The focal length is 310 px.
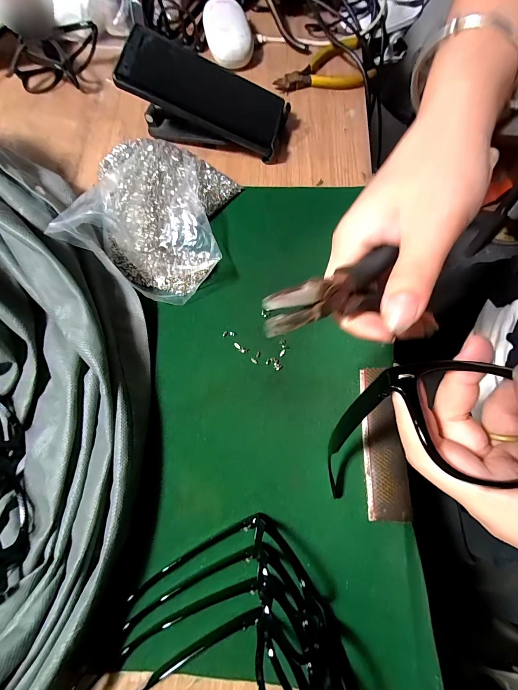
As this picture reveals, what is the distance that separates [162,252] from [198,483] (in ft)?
0.708

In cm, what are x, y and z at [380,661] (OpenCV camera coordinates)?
(8.4, 21.9, 21.6)

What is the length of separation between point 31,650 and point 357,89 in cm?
59.1

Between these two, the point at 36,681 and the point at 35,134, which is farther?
the point at 35,134

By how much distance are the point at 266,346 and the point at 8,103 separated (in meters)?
0.463

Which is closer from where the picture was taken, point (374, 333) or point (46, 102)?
point (374, 333)

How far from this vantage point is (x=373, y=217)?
0.151m

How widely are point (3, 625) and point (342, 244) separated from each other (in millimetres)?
321

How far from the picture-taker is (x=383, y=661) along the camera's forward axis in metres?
0.215

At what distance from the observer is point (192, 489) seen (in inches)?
9.87

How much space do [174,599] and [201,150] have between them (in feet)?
1.425

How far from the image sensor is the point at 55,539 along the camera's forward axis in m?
0.227

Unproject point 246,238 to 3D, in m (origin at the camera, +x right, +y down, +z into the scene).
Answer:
(-0.013, -0.111, 0.322)

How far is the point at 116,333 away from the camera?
0.893 ft

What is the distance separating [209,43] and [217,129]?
0.177 meters

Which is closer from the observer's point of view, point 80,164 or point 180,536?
point 180,536

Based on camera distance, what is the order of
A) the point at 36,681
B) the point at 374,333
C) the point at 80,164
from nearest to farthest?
the point at 374,333
the point at 36,681
the point at 80,164

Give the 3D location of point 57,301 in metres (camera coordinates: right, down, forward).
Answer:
(-0.161, -0.035, 0.249)

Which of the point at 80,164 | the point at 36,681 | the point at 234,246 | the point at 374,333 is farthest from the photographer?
the point at 80,164

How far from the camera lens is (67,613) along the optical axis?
202 mm

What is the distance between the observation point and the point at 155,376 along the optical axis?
0.908 feet

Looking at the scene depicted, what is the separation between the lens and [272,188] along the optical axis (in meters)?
0.339

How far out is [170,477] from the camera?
0.253 m
